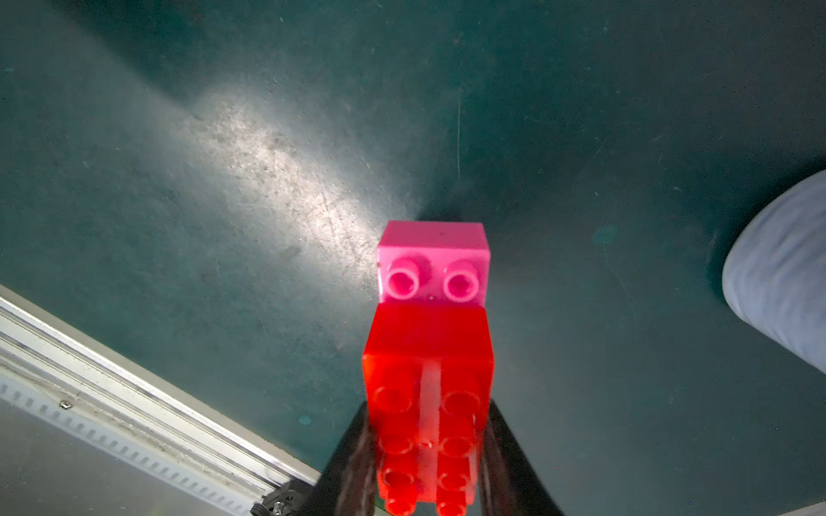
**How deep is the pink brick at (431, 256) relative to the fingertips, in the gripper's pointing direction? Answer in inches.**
About 0.5in.

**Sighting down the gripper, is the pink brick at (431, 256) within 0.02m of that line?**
No.

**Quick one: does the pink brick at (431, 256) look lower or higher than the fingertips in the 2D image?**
Higher.

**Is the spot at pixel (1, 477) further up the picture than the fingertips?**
No.

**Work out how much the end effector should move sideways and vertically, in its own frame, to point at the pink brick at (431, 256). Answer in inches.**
0.2in right; 1.9in up.

